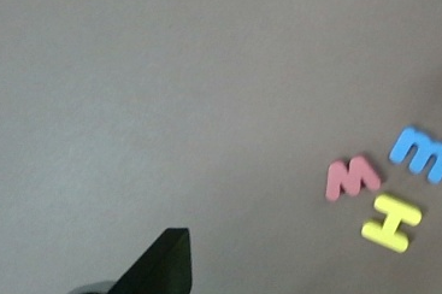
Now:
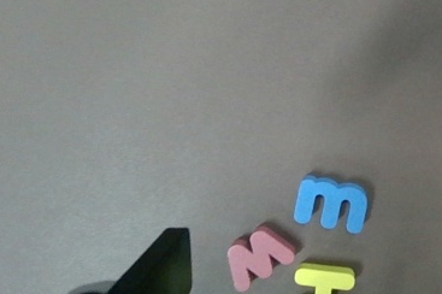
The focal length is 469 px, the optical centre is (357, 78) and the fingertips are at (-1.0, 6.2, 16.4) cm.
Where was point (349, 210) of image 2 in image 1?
[434, 163]
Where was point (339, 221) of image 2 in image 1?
[423, 169]
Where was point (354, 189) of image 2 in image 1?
out of view
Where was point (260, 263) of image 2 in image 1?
[352, 182]
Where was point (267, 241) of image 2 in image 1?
[363, 167]
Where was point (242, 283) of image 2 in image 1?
[333, 193]
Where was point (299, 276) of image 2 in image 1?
[378, 202]
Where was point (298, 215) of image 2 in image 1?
[393, 154]
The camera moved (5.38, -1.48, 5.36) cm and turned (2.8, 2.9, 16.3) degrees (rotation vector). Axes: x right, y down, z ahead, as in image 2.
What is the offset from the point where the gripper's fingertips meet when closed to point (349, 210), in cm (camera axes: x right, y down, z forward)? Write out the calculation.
Same point in image 1: (434, 163)
Lens distortion: small
With the camera's turn undone = (434, 163) rotated by (-2.8, -2.9, -16.3) degrees = (435, 164)
Shift in x = 435 - 349 = 86 px
Pixels from centre = 435 - 357 = 78 px
Depth = (focal length * move right - pixels from centre * move ahead) / shift = (469 * 5.38 - 78 * 5.36) / 86 = (2523.22 - 418.08) / 86 = 2105.14 / 86 = 24.5 cm
Right of the camera = (x - centre x) * depth / focal length = (349 - 357) * 24.5 / 469 = -0.4 cm
Down from the camera = (y - centre y) * depth / focal length = (210 - 78) * 24.5 / 469 = 6.9 cm
Offset = (right, down, depth) - fingertips = (-0.4, 6.9, 24.5) - (-1.0, 6.2, 16.4) = (0.6, 0.7, 8.1) cm
Would closing now pinch that exact spot? no
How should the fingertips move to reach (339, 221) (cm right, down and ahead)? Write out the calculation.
Same point in image 1: (423, 169)
Lens distortion: small
With the camera's turn undone = (423, 169) rotated by (-2.8, -2.9, -16.3) degrees = (426, 173)
Shift in x = 426 - 339 = 87 px
Pixels from centre = 426 - 357 = 69 px
Depth = (focal length * move right - pixels from centre * move ahead) / shift = (469 * 5.38 - 69 * 5.36) / 87 = (2523.22 - 369.84) / 87 = 2153.38 / 87 = 24.8 cm
Right of the camera = (x - centre x) * depth / focal length = (339 - 357) * 24.8 / 469 = -1.0 cm
Down from the camera = (y - centre y) * depth / focal length = (221 - 78) * 24.8 / 469 = 7.6 cm
Offset = (right, down, depth) - fingertips = (-1.0, 7.6, 24.8) - (-1.0, 6.2, 16.4) = (0.0, 1.4, 8.4) cm
Would closing now pinch that exact spot? no
